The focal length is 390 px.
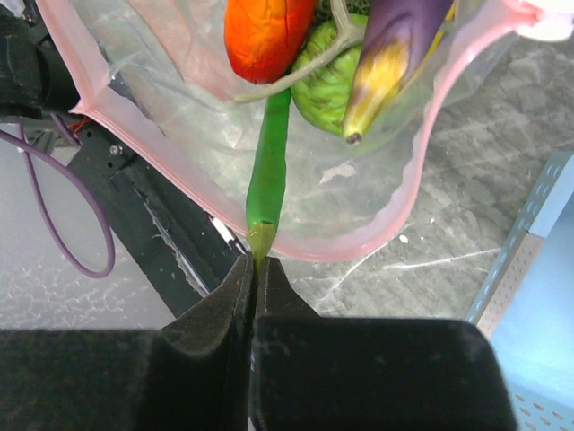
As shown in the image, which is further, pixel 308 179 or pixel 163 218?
pixel 163 218

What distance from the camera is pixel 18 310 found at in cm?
50.5

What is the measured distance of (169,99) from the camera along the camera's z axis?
1.274ft

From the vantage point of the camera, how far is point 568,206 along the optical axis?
30.5 cm

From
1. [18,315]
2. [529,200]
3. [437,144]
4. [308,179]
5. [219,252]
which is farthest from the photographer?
[18,315]

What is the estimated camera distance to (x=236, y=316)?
3.40 inches

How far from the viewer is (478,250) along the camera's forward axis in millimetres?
333

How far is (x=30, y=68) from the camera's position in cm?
30.3

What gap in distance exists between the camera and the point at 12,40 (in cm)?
29.0

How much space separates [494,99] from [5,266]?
0.59 metres

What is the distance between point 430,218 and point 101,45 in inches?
14.62

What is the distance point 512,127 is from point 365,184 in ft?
0.40

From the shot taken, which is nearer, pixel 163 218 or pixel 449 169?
pixel 449 169

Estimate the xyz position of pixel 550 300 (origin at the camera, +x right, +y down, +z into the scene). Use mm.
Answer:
(215, 69, 321)

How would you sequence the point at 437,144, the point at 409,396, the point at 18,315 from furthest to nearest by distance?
the point at 18,315 → the point at 437,144 → the point at 409,396

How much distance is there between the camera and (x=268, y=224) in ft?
0.51

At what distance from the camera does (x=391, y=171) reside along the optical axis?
0.34 m

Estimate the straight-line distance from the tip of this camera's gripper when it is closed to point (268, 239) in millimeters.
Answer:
10

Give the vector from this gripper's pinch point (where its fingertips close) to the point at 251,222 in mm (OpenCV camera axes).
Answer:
(-5, -15, 10)

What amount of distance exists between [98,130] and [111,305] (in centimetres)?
20.3

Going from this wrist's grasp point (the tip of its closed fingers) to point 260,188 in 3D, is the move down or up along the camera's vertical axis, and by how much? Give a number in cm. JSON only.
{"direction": "up", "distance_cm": 3.0}

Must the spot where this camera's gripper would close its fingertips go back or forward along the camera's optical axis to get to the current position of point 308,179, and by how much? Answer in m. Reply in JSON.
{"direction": "forward", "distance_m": 0.214}

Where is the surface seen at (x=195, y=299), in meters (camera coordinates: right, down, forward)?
(-0.099, 0.091, 0.418)

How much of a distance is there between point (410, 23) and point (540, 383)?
1.069 feet

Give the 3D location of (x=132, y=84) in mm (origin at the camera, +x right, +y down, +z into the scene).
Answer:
(-161, -136, 398)

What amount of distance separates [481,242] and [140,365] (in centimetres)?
34.8
